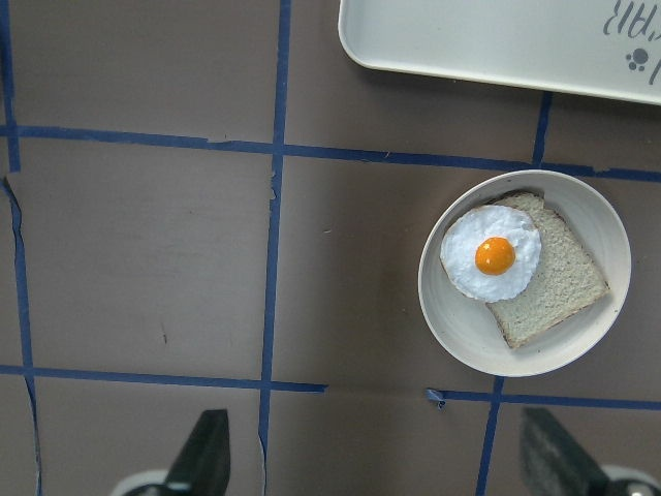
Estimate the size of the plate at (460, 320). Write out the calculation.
Actual size: about 19.9 cm
Edge pixels: (418, 272), (630, 272)
Size in pixels = 630 - 418 = 212 px
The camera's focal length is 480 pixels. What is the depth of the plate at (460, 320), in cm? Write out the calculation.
Depth = focal length * actual size / size in pixels = 480 * 19.9 / 212 = 45.1 cm
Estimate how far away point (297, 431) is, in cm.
50.8
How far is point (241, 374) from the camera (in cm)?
49.3
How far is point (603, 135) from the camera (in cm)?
44.4
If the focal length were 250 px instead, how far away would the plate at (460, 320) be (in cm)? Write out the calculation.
Depth = focal length * actual size / size in pixels = 250 * 19.9 / 212 = 23.5 cm
